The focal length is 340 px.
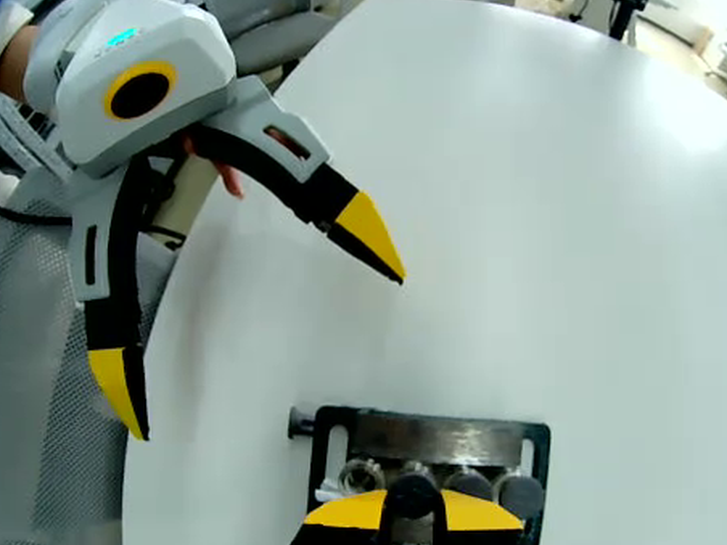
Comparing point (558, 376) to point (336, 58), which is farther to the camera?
point (336, 58)

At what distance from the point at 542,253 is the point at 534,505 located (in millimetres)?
166

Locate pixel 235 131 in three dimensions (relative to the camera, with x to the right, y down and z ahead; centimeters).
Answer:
(-5.8, -6.5, 13.8)

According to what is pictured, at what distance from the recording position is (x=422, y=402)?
0.183 metres

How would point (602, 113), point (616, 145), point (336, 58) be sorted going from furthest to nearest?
1. point (336, 58)
2. point (602, 113)
3. point (616, 145)

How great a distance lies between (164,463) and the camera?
0.611 feet

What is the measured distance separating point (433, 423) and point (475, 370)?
58 mm

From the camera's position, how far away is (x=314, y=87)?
33.0 cm

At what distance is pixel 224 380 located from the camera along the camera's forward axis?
206 mm

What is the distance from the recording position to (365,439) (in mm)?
141

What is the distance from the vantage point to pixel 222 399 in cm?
20.1

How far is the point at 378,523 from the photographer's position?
71mm

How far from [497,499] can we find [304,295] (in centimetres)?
16.6

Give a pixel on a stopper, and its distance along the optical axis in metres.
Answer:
(412, 499), 0.103 metres

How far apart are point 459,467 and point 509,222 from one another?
0.555 feet

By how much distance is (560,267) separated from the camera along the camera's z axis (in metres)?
0.206

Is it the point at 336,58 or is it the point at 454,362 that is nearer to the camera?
the point at 454,362

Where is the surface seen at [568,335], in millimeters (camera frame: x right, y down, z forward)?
(130, 36, 186)
